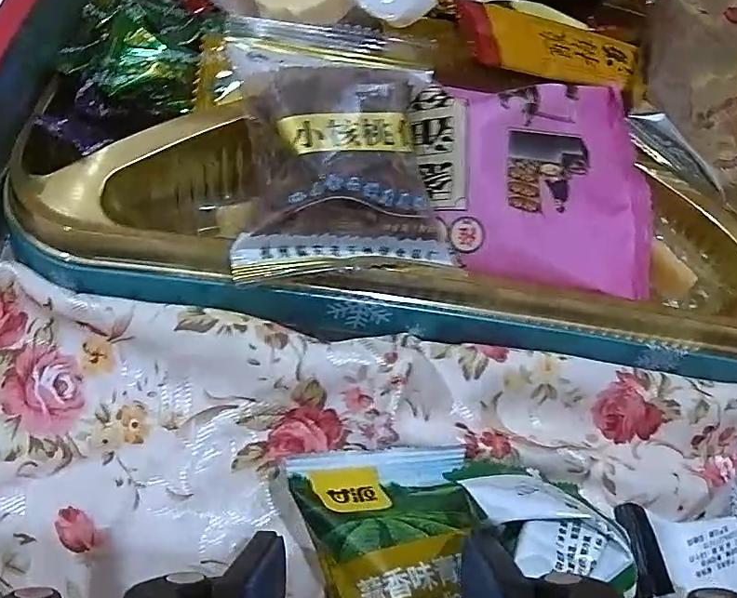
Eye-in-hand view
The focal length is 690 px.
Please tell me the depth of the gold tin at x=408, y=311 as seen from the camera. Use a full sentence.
The camera sees the gold tin at x=408, y=311 at a depth of 7.7 inches.
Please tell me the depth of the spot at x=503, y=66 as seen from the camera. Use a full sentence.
The camera sees the spot at x=503, y=66 at a depth of 9.2 inches.
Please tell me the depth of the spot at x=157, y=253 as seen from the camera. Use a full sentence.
The camera sees the spot at x=157, y=253 at a depth of 7.2 inches.
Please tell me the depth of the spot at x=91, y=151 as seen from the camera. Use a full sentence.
The camera sees the spot at x=91, y=151 at a depth of 7.6 inches.
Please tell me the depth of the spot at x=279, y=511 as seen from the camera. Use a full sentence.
The camera sees the spot at x=279, y=511 at a depth of 6.9 inches.
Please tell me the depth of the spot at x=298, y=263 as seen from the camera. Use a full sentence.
The camera sees the spot at x=298, y=263 at a depth of 7.2 inches.
